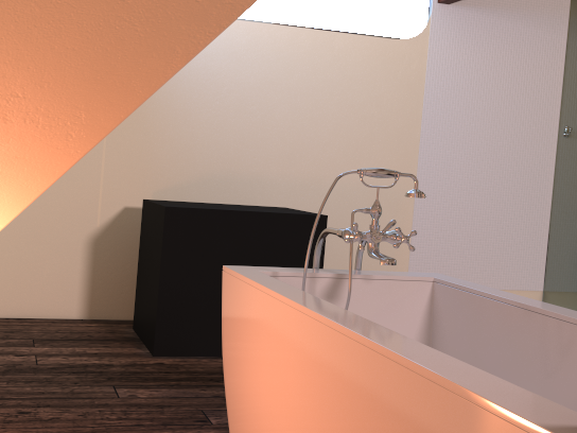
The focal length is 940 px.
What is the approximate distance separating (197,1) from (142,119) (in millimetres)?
4223

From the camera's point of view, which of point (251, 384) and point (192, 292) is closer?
point (251, 384)

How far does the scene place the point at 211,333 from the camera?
4885mm

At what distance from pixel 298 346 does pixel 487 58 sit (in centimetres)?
456

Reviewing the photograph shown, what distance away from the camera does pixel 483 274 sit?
6550 millimetres

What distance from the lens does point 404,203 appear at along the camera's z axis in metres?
6.34

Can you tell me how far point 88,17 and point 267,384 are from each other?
1262 millimetres

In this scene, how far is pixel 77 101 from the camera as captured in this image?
190 cm

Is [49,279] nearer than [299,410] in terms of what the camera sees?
No

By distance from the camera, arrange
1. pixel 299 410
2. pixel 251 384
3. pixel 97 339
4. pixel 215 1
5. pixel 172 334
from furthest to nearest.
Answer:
pixel 97 339 → pixel 172 334 → pixel 251 384 → pixel 299 410 → pixel 215 1

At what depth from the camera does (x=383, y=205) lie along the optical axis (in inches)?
248

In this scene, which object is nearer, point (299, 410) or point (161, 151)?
point (299, 410)

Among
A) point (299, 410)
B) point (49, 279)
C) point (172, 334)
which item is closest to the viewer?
point (299, 410)

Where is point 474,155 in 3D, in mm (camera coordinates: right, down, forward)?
(1289, -422, 6464)

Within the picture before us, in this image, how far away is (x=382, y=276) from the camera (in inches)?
125

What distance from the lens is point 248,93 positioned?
599 cm

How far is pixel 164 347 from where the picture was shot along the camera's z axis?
4824 millimetres

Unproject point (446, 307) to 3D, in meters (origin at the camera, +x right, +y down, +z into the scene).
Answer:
(0.53, 0.30, 3.12)

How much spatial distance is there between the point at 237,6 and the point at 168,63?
8.3 inches

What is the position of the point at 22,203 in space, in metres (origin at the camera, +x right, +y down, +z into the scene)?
(-0.64, -0.03, 2.29)

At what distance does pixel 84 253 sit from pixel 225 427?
8.06ft

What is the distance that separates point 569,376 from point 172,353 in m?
2.77

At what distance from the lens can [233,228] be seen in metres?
4.87
